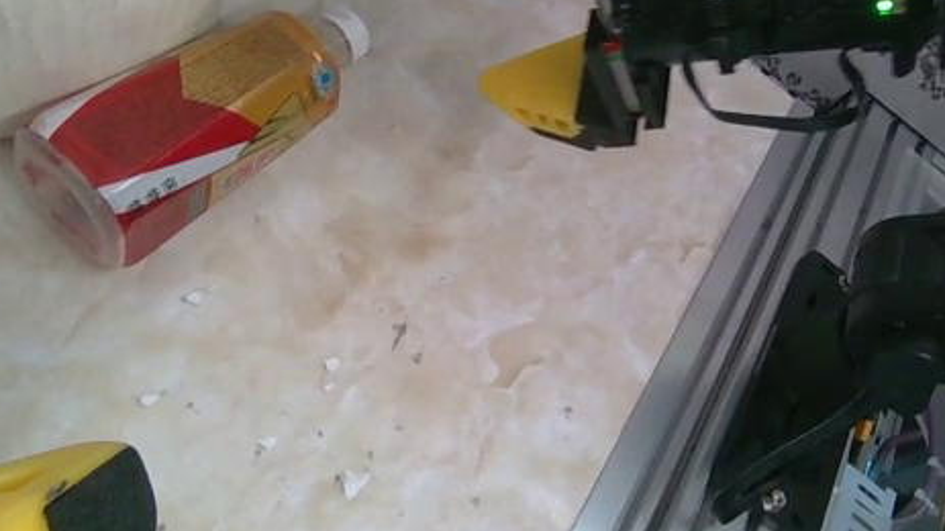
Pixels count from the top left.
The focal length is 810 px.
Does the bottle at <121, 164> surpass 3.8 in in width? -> nope
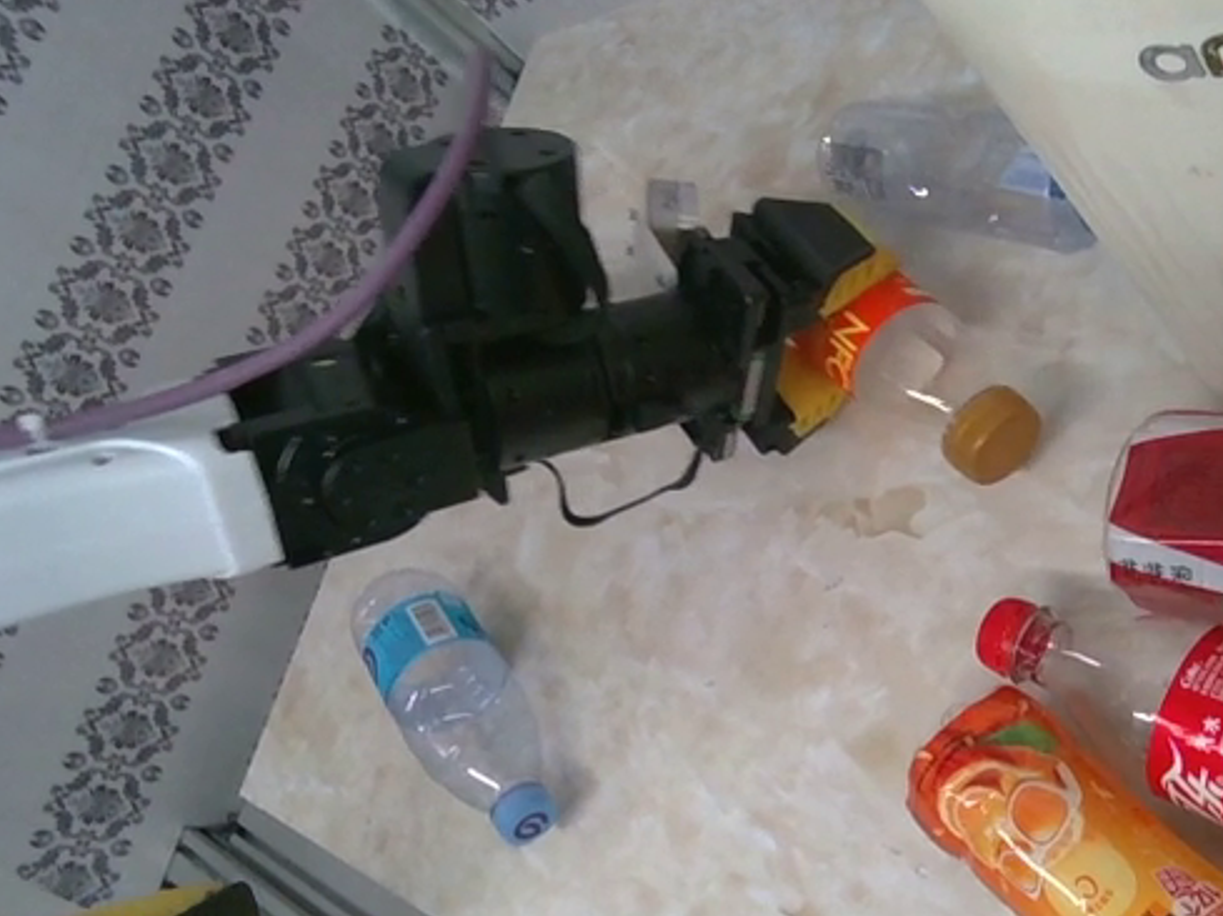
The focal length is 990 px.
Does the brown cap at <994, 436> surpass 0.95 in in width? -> yep
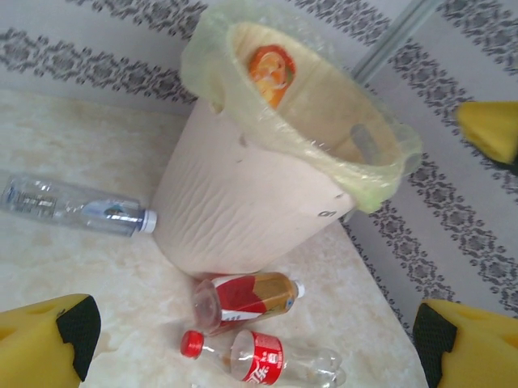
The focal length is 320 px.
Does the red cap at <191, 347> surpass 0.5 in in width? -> yep
